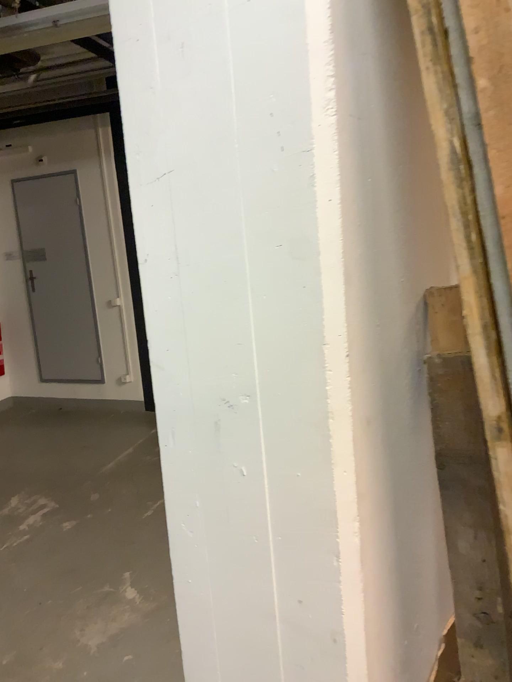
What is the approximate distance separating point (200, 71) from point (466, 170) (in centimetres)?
41

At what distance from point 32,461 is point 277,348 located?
4241 mm

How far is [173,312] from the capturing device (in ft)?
3.04

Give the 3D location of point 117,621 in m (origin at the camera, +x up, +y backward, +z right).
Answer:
(-1.24, -2.46, -0.59)

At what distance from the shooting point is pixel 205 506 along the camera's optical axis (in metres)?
0.96

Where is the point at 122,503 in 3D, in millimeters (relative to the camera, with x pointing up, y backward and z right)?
(-1084, -3625, -842)

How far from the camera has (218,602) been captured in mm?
978

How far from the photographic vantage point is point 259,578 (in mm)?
910

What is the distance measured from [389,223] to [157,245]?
1.20ft

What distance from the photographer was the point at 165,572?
279 cm

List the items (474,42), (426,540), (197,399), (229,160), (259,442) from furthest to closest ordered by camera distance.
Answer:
(426,540)
(197,399)
(259,442)
(229,160)
(474,42)

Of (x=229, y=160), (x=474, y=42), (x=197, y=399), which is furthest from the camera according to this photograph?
(x=197, y=399)

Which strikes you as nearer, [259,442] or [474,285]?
[474,285]

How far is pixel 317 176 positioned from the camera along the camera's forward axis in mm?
719

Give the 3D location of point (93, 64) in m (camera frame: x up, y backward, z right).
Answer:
(1.79, -3.78, -1.07)

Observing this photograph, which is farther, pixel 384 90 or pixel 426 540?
pixel 426 540

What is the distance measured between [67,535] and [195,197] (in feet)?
9.65

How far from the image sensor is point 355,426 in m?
0.78

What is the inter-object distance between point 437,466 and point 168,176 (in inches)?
25.2

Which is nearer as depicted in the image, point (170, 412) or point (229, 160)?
point (229, 160)

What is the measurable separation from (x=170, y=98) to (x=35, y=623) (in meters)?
2.46

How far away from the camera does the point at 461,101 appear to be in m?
0.61

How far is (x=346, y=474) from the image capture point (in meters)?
0.78
